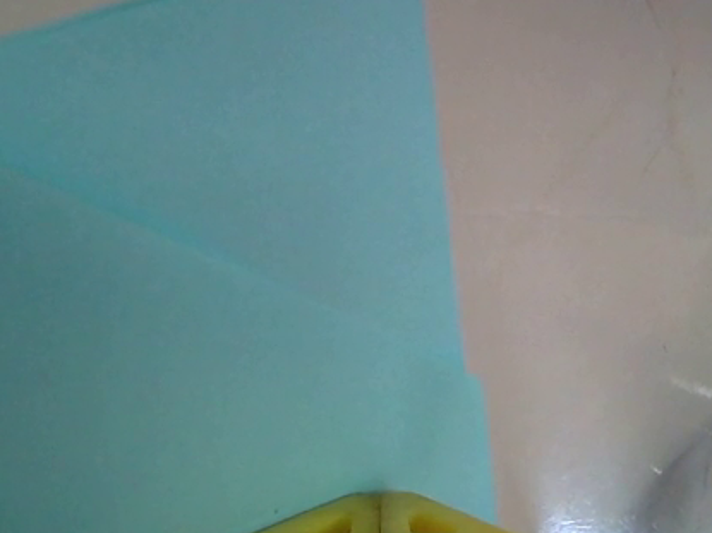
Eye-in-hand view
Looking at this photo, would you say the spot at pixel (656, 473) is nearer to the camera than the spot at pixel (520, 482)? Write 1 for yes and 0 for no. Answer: 0
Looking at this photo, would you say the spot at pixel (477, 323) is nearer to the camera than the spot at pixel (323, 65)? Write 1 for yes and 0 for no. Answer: 0
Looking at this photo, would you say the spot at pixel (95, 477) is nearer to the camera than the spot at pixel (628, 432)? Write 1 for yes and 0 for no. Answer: 1
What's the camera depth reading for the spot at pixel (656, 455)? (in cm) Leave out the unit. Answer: 17.4
